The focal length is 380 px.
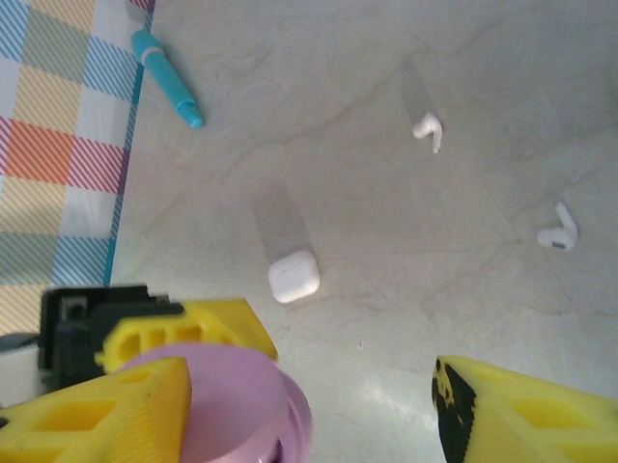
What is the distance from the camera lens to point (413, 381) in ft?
1.03

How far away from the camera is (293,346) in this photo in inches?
15.70

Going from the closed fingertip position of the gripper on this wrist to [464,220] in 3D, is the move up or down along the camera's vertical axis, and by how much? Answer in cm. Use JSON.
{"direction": "up", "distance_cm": 4.5}

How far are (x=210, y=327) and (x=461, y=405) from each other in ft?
0.29

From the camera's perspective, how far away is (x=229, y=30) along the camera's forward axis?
51.6cm

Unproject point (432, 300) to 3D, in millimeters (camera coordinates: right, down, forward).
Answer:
(105, 55, 310)

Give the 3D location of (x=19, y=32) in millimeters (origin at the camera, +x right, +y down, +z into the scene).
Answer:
(-434, -306, 574)

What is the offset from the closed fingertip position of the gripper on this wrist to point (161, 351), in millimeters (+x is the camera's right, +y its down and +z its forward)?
(-44, 0, 19)

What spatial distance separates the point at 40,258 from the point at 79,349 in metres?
0.60

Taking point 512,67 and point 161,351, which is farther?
point 512,67

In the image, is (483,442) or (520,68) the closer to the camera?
(483,442)

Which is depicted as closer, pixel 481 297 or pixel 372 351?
pixel 481 297

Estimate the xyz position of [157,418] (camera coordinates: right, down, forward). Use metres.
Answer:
(-0.030, 0.037, 0.076)

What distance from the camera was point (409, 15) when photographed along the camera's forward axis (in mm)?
345

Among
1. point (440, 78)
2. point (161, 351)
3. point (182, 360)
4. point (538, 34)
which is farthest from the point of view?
point (440, 78)

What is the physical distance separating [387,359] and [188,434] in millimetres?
270

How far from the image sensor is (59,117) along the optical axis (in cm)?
62.7

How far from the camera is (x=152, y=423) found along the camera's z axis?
7.3 centimetres

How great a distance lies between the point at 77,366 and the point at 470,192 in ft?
0.92

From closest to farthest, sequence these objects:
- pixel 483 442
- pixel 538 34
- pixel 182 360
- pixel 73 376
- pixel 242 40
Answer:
pixel 483 442 < pixel 182 360 < pixel 73 376 < pixel 538 34 < pixel 242 40

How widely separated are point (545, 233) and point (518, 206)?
0.03m

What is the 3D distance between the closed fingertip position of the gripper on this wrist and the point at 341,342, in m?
0.28

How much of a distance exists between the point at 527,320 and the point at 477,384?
232 millimetres

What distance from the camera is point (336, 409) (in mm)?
359

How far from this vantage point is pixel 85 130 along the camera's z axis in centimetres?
66.1

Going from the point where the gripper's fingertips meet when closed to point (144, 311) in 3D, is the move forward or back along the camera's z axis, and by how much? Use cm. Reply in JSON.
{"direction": "forward", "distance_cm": 4.8}

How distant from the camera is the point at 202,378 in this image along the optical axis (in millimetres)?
101
